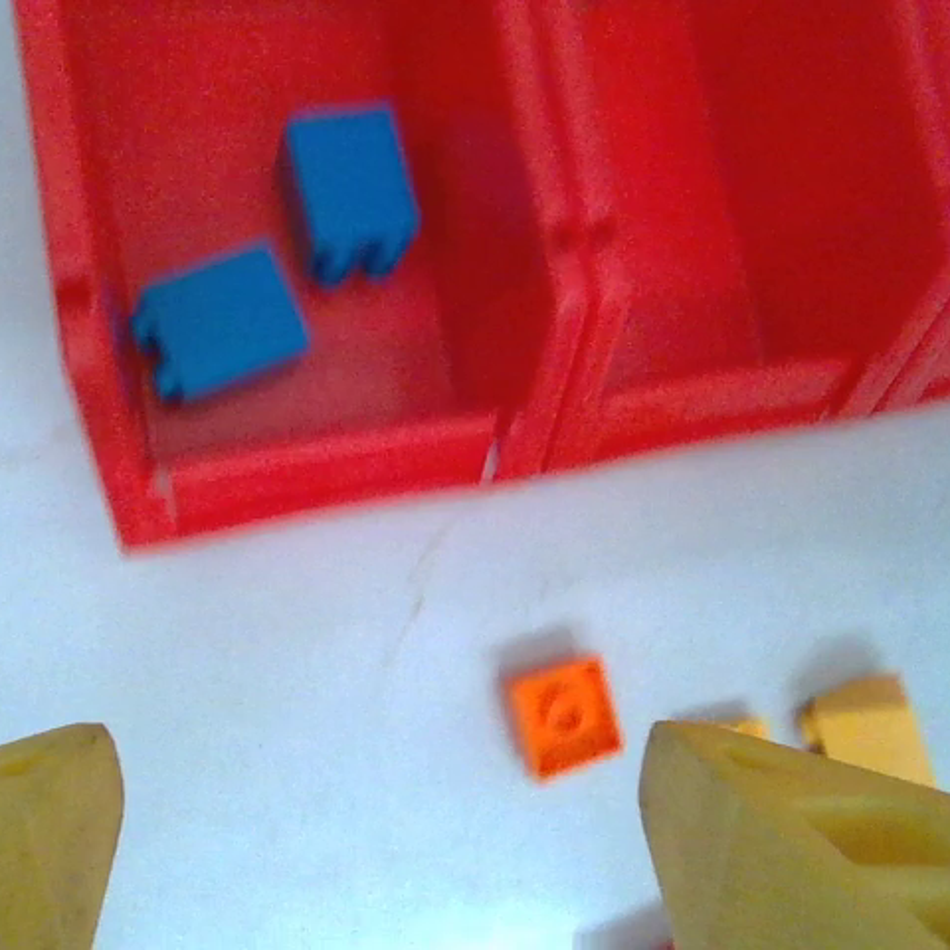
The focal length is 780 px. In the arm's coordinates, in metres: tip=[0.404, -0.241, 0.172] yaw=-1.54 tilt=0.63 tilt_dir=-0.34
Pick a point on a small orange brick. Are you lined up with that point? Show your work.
Small orange brick: at (561, 715)
Where the gripper would land if it went straight down: (255, 651)
Gap right in the image ≈ 0.096 m
Gap up in the image ≈ -0.023 m
Image right, in the arm's axes = (cos(yaw), sin(yaw)) = (cos(-1.54), sin(-1.54)) = (0.031, -1.000)
Image up, in the arm's axes = (-sin(yaw), cos(yaw)) = (1.000, 0.031)
Move = gap right × image right + gap up × image up = 0.096 × (0.031, -1.000) + (-0.023) × (1.000, 0.031) = (-0.020, -0.097) m
New position = tip + move = (0.404, -0.241) + (-0.020, -0.097) = (0.384, -0.338) m
Length of the move = √((-0.020)² + (-0.097)²) = 0.099 m
Lined up (within 0.02 m)? 0.099 ≥ 0.02, so no
